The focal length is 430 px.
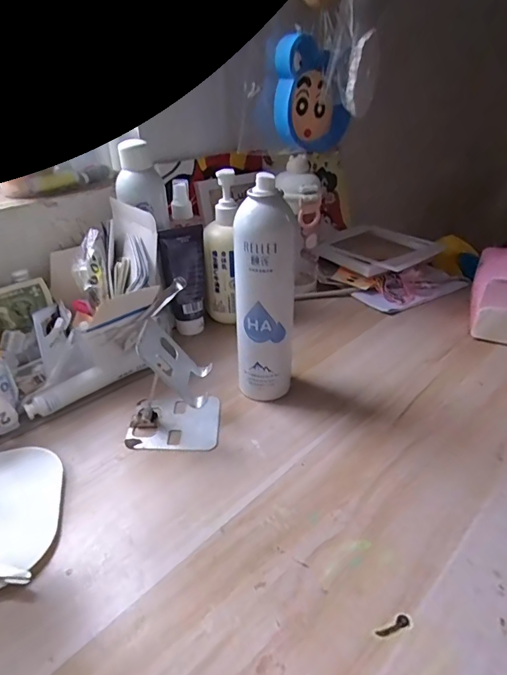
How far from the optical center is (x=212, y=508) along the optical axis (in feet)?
1.182

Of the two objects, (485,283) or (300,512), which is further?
(485,283)

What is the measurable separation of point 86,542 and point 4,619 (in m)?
0.066

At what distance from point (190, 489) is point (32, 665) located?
15.3 centimetres

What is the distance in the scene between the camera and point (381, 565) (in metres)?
0.319

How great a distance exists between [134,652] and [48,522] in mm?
123

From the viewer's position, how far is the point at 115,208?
0.527m

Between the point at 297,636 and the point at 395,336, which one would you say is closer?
the point at 297,636

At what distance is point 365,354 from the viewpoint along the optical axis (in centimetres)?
55.2

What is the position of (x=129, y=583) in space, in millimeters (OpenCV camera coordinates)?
(-89, 175, 309)

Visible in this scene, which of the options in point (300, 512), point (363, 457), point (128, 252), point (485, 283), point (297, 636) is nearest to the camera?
point (297, 636)

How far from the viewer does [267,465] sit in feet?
1.314

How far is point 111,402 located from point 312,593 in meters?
0.287

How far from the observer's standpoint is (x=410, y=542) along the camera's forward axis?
1.103 ft

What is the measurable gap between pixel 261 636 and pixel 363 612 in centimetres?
7.0

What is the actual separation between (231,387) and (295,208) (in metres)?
0.267

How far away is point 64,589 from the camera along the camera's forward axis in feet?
1.002

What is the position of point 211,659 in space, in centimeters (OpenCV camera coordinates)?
(-2.6, 20.0, 27.0)

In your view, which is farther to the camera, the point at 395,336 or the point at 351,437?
the point at 395,336

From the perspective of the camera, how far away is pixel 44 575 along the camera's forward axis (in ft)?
1.027

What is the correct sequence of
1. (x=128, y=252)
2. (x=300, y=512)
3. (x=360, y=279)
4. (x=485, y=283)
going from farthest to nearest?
1. (x=360, y=279)
2. (x=485, y=283)
3. (x=128, y=252)
4. (x=300, y=512)

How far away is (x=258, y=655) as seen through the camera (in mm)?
272

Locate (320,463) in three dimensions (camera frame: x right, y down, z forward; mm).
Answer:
(62, 116, 399)
